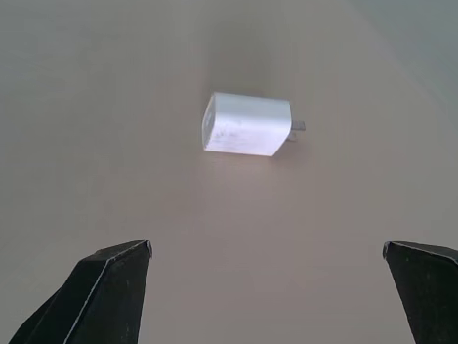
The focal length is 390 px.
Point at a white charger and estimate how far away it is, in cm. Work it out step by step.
Pixel: (239, 123)
Edge pixels: (251, 153), (256, 97)
Apparent span = sqrt((256 - 251)^2 + (153 - 97)^2) = 56 px
Actual span ≈ 3.6 cm
Depth = focal length * actual span / apparent span = 390 * 3.6 / 56 = 25.1 cm
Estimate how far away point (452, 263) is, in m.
0.076
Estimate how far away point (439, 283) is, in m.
0.080
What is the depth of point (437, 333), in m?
0.080
